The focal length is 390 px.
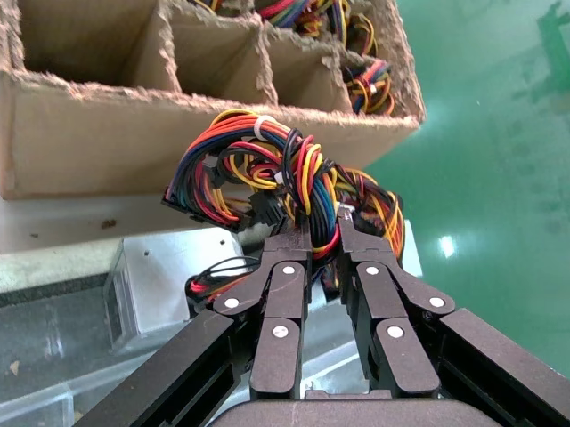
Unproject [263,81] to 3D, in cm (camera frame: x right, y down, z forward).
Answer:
(-1.9, -11.5, 34.0)

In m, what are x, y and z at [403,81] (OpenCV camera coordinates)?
(0.138, -0.154, 0.447)

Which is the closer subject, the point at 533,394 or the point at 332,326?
the point at 533,394

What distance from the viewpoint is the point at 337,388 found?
50.1 cm

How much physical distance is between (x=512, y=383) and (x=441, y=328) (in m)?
0.02

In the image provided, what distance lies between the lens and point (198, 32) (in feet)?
1.08

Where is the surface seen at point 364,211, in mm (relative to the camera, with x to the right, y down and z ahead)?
(74, -2, 360)

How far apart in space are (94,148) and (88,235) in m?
0.21

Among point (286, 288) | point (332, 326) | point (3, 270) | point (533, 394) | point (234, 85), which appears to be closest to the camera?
point (533, 394)

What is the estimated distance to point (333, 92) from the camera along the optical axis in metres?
0.40

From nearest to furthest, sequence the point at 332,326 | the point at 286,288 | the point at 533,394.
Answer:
the point at 533,394
the point at 286,288
the point at 332,326

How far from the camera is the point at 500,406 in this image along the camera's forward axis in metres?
0.08

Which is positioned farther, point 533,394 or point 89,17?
point 89,17

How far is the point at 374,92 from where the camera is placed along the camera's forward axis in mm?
423

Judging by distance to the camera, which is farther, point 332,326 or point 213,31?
point 332,326

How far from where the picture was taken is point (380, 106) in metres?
0.44

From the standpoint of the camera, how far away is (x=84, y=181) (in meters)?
0.32

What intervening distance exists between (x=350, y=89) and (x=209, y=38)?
153 millimetres

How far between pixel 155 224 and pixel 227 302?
1.357ft

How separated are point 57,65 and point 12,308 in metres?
0.21

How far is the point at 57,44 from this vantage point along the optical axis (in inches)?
12.22

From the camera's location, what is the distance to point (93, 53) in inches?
13.00

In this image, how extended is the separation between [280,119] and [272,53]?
0.10 metres
